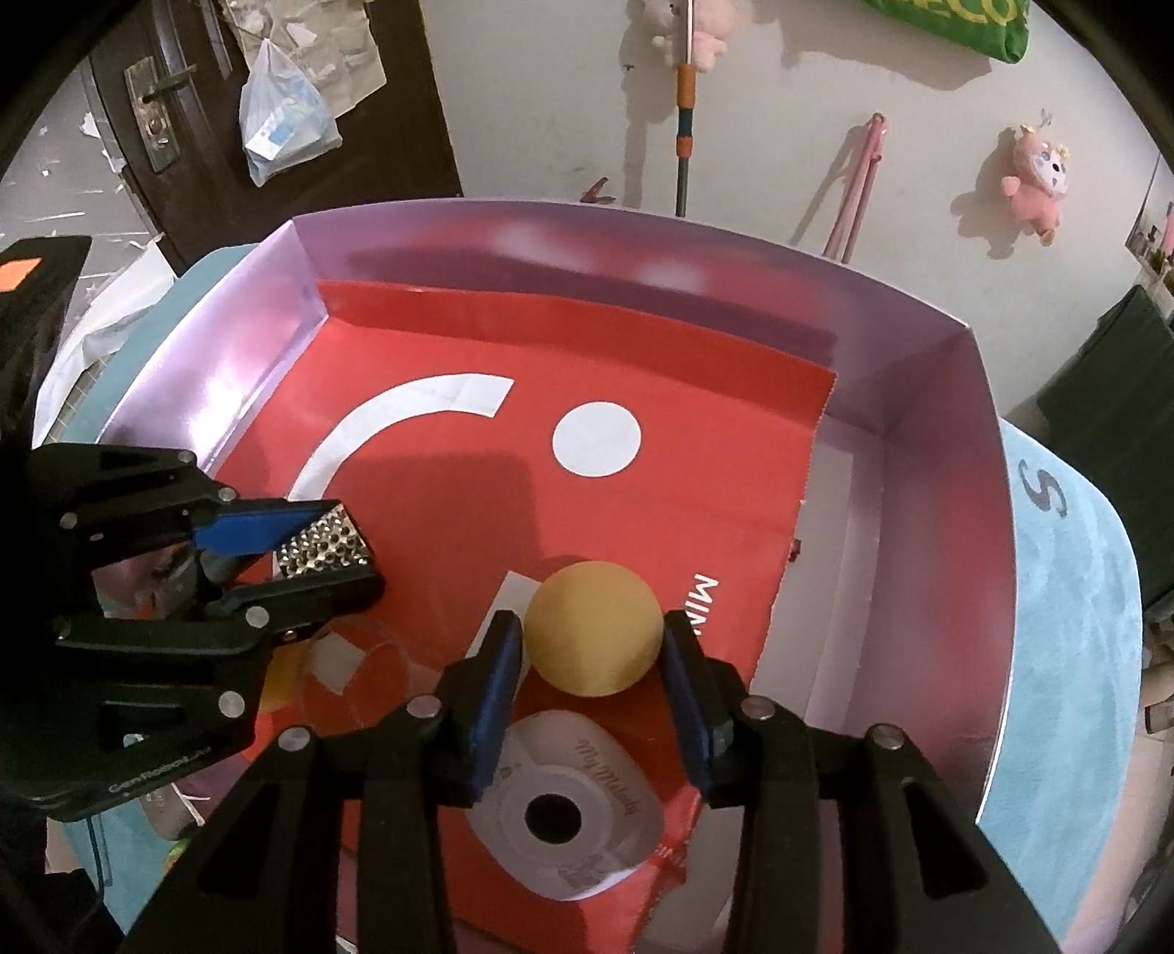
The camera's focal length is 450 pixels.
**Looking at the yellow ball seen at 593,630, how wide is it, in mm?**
It measures about 36 mm.

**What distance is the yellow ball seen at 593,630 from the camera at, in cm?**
It's roughly 11.3 cm from the lens.

